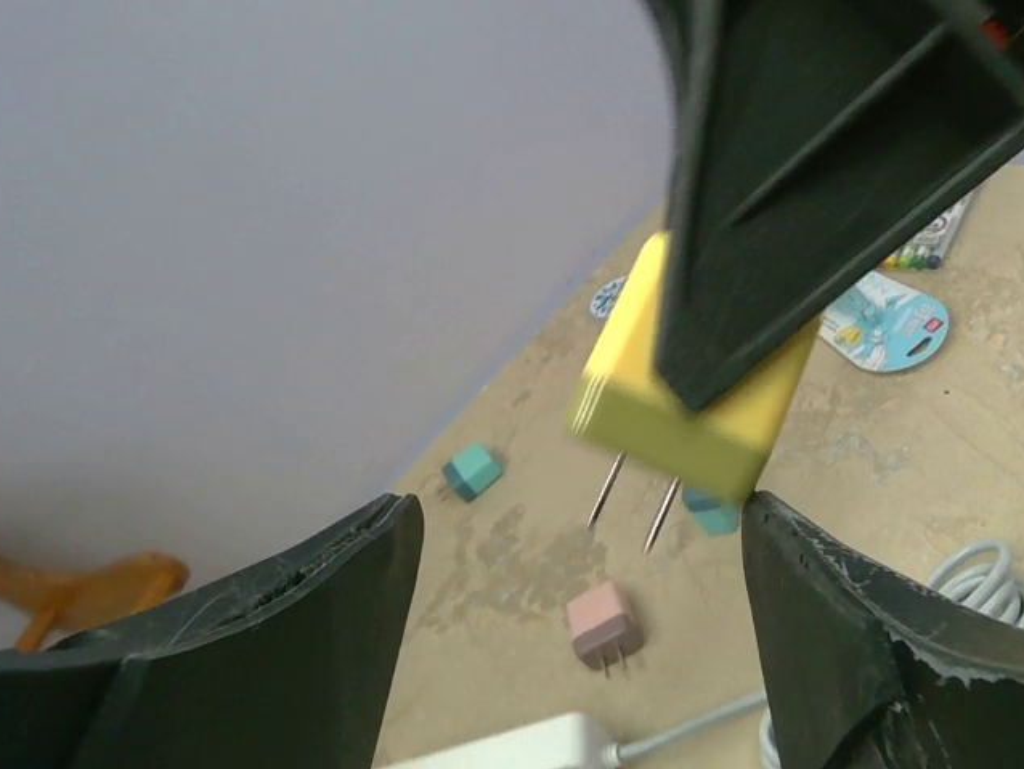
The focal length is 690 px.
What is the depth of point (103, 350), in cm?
54.5
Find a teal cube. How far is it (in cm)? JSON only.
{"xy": [475, 469], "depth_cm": 63.9}
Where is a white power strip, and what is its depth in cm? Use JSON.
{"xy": [568, 739], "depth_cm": 38.5}
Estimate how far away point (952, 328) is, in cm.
52.9
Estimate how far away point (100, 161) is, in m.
0.518
